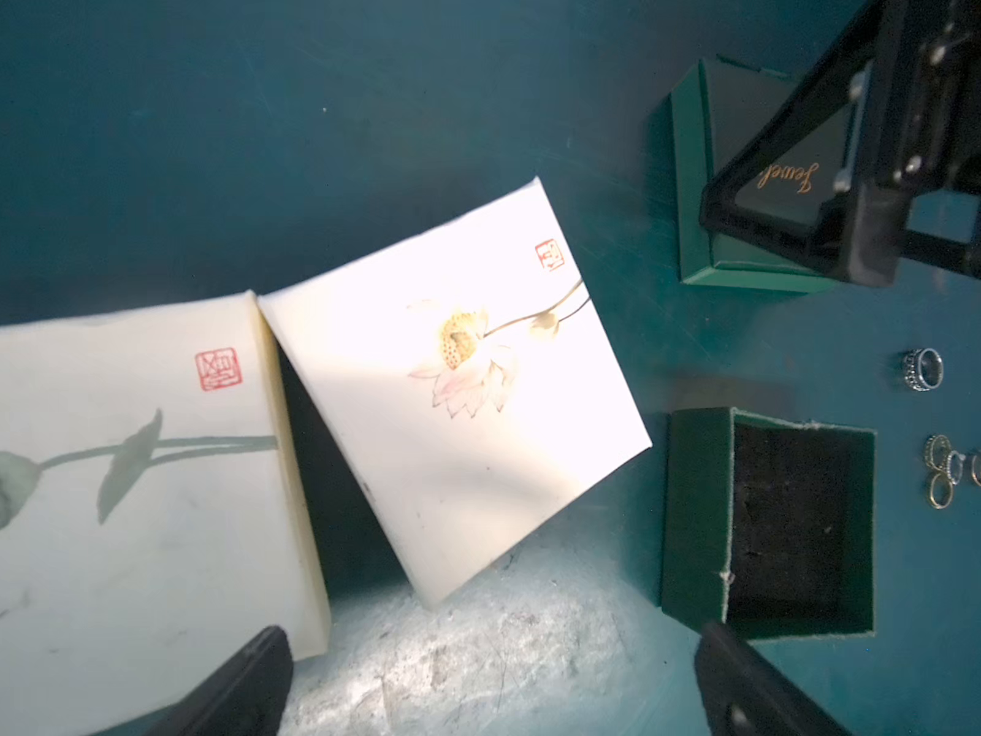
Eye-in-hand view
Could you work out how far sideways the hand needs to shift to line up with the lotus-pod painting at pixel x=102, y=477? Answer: Left: 3.5 inches.
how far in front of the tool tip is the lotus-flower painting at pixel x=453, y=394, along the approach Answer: 1.7 inches.
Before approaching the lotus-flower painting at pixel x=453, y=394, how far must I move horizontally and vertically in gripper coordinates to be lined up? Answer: Left: 0.5 inches, then up: 1.3 inches.
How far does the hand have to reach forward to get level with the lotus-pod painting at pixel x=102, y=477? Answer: 0.5 inches.
